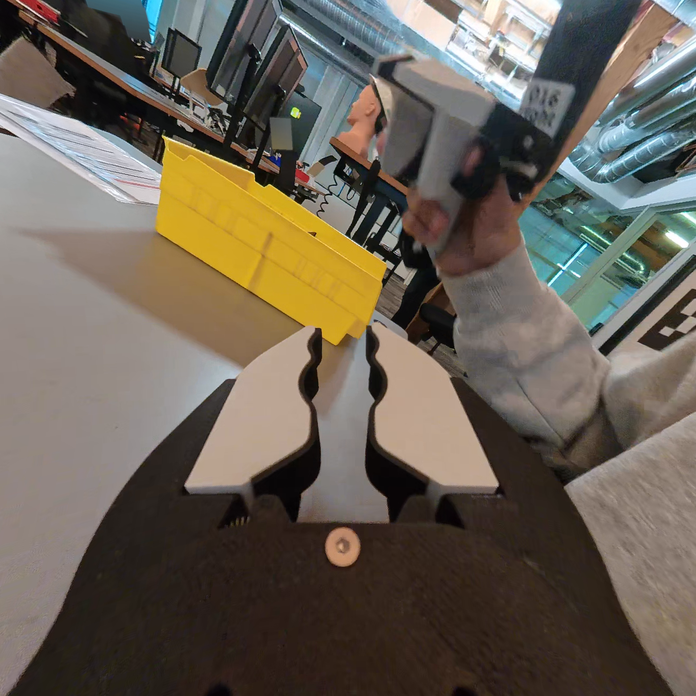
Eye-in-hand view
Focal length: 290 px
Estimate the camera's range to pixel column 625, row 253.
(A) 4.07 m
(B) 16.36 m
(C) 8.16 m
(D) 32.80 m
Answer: (A) 4.07 m
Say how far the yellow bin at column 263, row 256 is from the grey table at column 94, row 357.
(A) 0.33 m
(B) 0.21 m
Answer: (B) 0.21 m
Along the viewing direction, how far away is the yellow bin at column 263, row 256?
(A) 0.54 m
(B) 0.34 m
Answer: (B) 0.34 m
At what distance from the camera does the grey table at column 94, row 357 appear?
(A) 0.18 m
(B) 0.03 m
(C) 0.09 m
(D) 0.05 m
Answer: (A) 0.18 m
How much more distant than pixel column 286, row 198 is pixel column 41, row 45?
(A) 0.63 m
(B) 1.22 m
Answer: (B) 1.22 m
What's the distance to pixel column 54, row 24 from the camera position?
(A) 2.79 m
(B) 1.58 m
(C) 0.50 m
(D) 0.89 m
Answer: (A) 2.79 m
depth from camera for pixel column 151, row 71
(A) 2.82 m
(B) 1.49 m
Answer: (A) 2.82 m
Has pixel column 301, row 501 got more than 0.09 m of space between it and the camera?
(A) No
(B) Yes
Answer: (B) Yes
